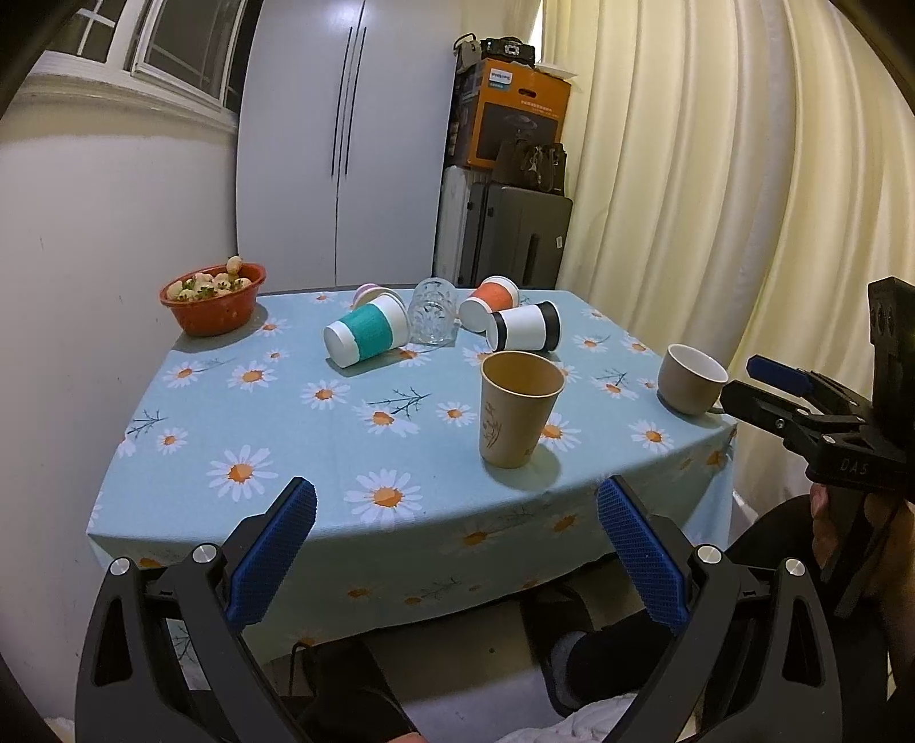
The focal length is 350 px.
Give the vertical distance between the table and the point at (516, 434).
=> 45 mm.
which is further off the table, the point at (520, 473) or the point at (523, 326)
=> The point at (523, 326).
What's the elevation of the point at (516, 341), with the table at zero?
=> 26 mm.
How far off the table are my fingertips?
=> 128 mm.
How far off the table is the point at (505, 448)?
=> 26 mm.
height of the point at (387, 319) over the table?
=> 55 mm.
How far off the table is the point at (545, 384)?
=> 71 mm.
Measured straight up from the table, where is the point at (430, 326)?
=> 25 mm.
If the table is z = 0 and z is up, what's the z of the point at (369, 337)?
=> 40 mm.
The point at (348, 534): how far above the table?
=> 0 mm.
